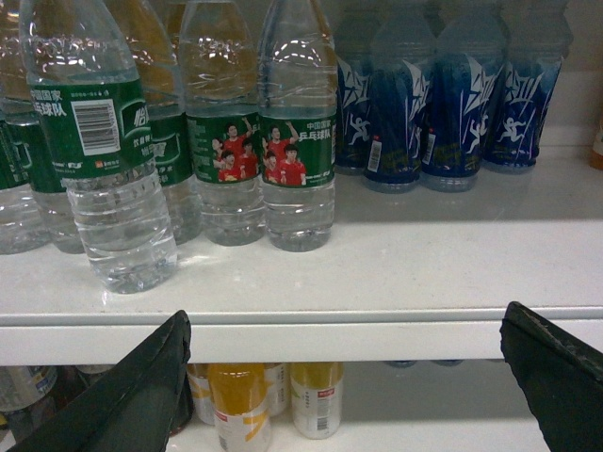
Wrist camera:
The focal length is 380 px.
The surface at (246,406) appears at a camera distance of 40.4 cm.
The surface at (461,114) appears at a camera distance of 40.4 cm.
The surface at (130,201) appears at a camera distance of 25.2 cm.
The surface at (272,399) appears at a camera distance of 46.1 cm.
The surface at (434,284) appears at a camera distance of 29.2 cm.
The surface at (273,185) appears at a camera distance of 30.4 cm.
